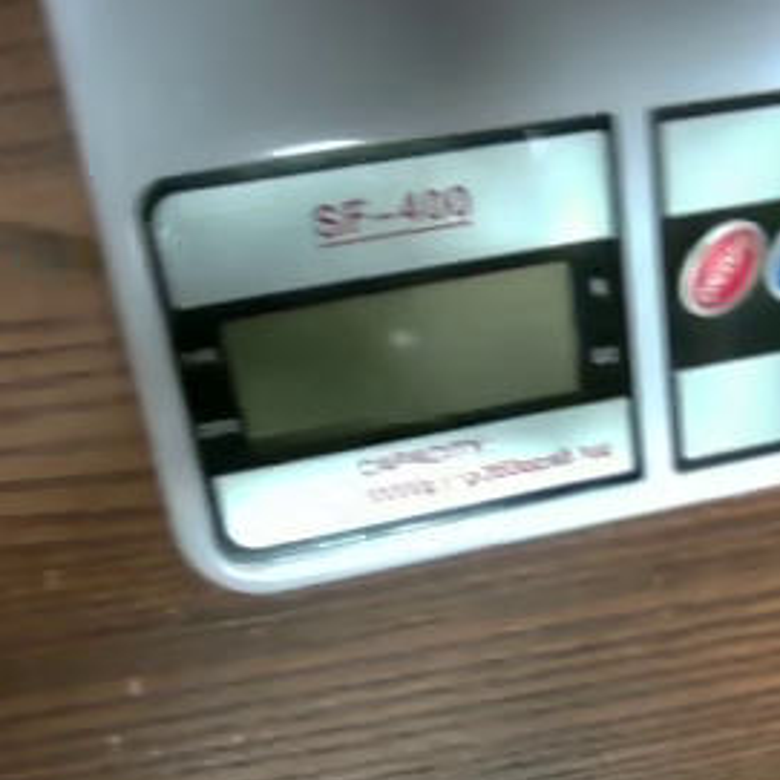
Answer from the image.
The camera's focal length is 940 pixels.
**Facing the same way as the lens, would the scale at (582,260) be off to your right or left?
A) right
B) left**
A

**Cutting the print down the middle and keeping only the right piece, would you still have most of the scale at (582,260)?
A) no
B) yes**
B

